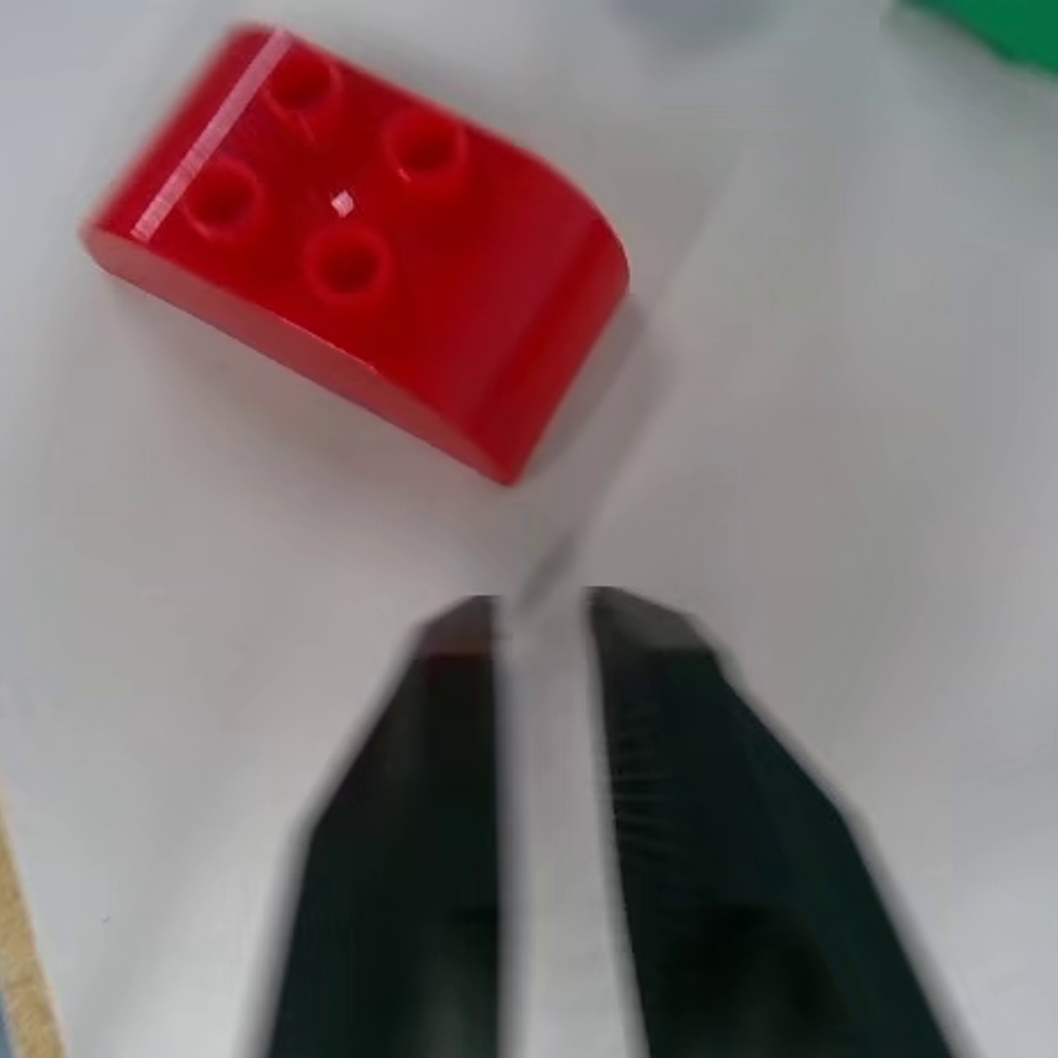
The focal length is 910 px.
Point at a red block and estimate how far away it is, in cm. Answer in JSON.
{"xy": [308, 207], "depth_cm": 9.7}
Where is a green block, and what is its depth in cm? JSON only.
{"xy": [1054, 44], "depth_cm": 11.7}
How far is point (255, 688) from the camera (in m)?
0.11
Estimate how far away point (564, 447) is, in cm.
11.7
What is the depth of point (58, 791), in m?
0.11
